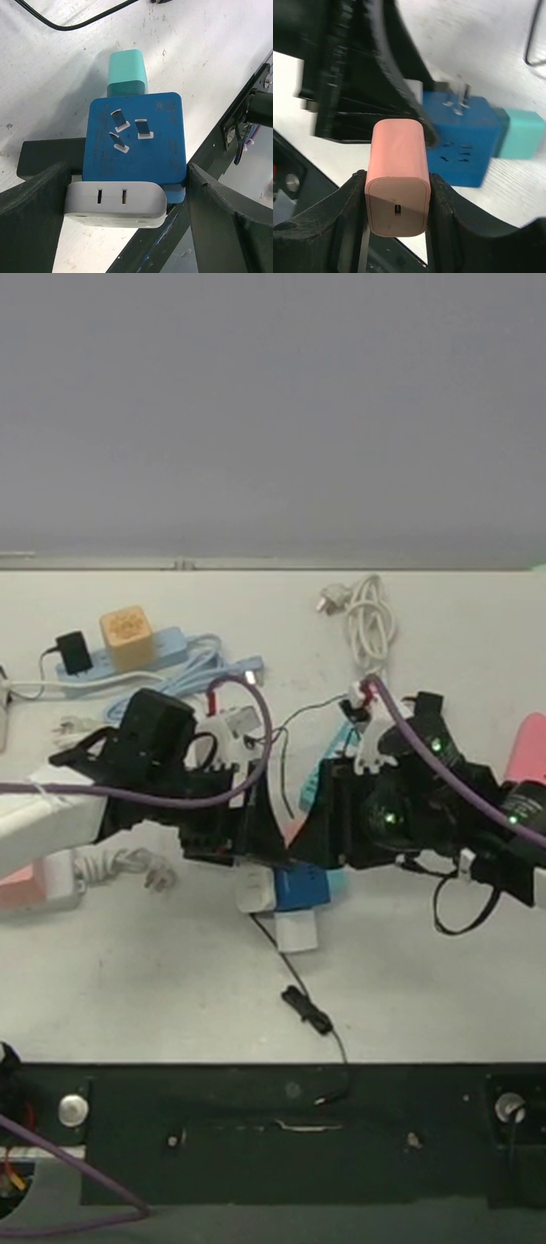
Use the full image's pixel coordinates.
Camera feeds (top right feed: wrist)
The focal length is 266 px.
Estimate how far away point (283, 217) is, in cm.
48.9
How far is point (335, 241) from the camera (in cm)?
7.1
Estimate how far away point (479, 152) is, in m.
0.198
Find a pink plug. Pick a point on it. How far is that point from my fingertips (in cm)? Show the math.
Where the fingertips would meet: pixel (397, 175), depth ≈ 14.9 cm
Pink plug: pixel (398, 174), depth ≈ 10.5 cm
Ahead = object depth - fingertip depth = 10.5 - 14.9 = -4.4 cm
Right of the fingertips ≈ 0.1 cm
Down from the fingertips ≈ -0.6 cm
Total distance = sqrt(ahead^2 + right^2 + down^2) = sqrt((-4.4)^2 + 0.1^2 + (-0.6)^2) = 4.4 cm
